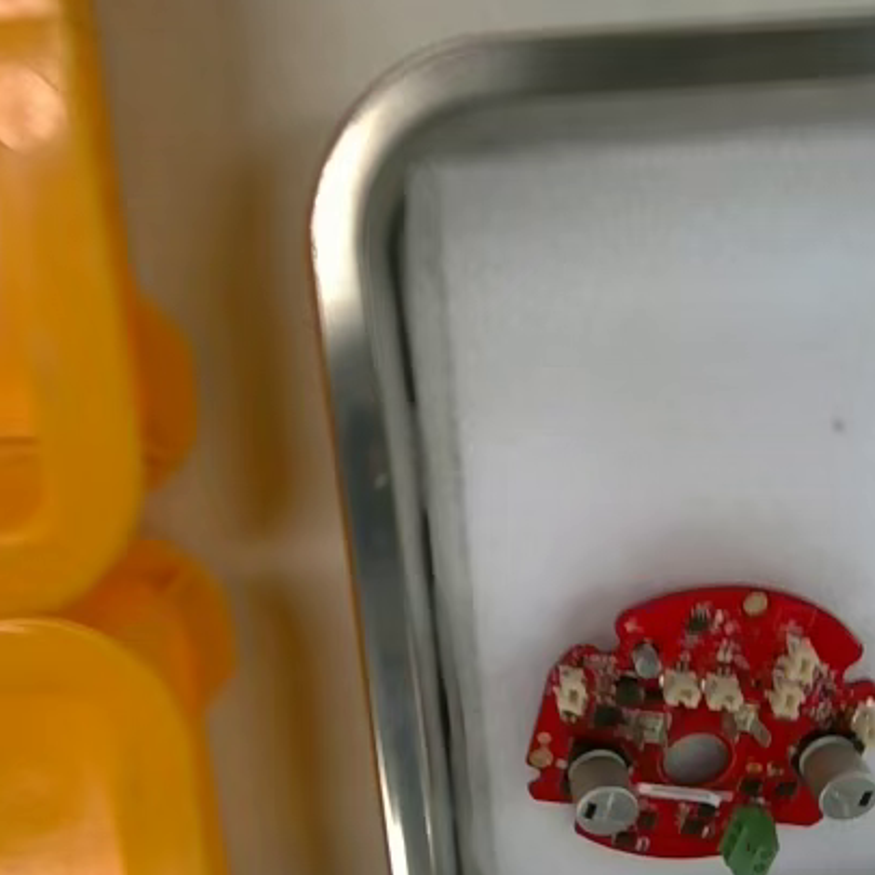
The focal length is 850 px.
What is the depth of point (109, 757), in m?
0.158
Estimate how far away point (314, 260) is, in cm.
17.2
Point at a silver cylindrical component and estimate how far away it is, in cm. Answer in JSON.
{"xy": [837, 778], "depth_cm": 21.6}
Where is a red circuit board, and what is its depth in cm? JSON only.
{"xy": [761, 677], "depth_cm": 22.0}
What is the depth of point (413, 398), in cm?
20.6
